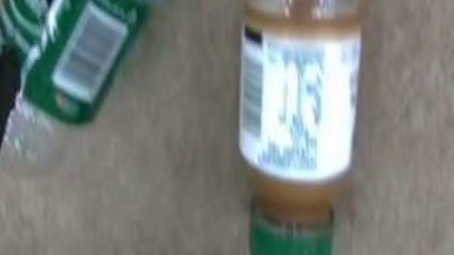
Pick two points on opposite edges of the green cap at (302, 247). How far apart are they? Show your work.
Actual span ≈ 3.7 cm
Edge pixels: (250, 238), (331, 253)
Span in pixels = √((331 − 250)² + (253 − 238)²) = 82 px
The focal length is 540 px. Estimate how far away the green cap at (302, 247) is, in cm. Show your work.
Distance from the camera = focal length × actual span / span in pixels = 540 × 3.7 / 82 = 24.4 cm
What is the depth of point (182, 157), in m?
0.294
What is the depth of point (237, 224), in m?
0.298
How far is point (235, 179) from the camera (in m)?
0.293
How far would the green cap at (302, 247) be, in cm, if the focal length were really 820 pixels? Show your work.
Distance from the camera = focal length × actual span / span in pixels = 820 × 3.7 / 82 = 37.0 cm
